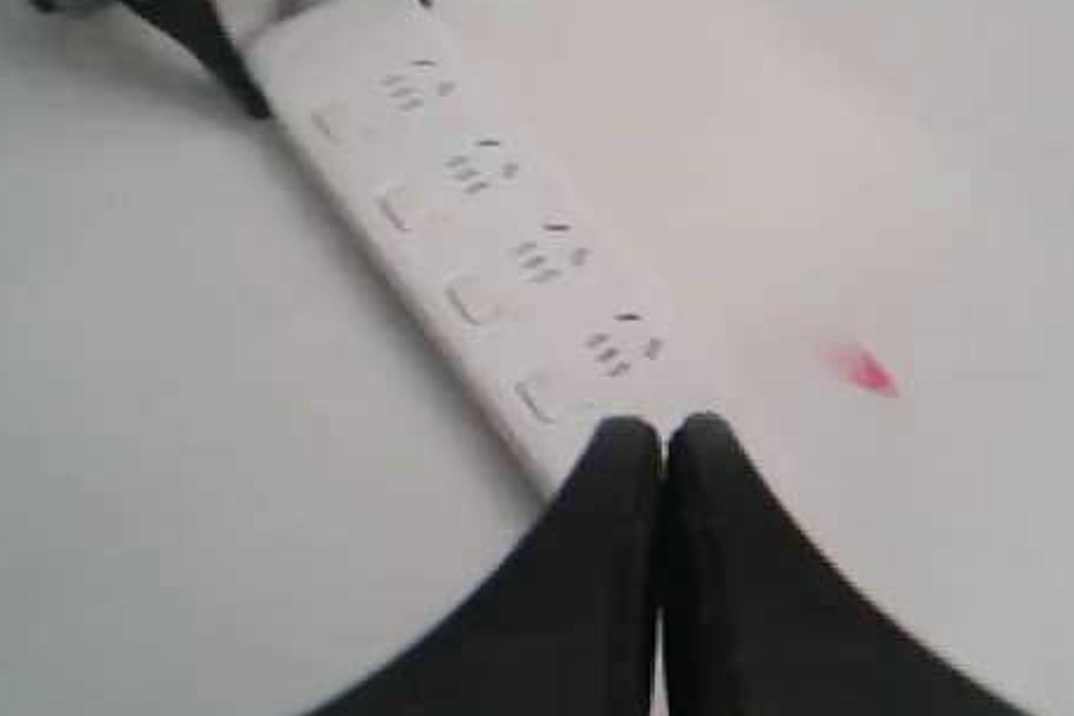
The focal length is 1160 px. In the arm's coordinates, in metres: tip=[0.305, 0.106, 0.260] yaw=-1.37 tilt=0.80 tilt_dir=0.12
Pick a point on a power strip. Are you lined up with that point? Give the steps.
Power strip: pixel (559, 337)
Where the gripper would land, going straight down: (555, 710)
Offset right in the picture: about -0.005 m
Offset up in the picture: about 0.115 m
Picture right, in the arm's axes = (cos(yaw), sin(yaw)) = (cos(-1.37), sin(-1.37)) = (0.199, -0.980)
Picture up, in the arm's axes = (-sin(yaw), cos(yaw)) = (0.980, 0.199)
Move = offset right * picture right + offset up * picture up = -0.005 * (0.199, -0.980) + 0.115 * (0.980, 0.199) = (0.112, 0.028) m
Goal = tip + move = (0.305, 0.106) + (0.112, 0.028) = (0.417, 0.134) m
Distance to move = sqrt(0.112^2 + 0.028^2) = 0.115 m
Lined up (within 0.02 m)? 0.115 >= 0.02, so no
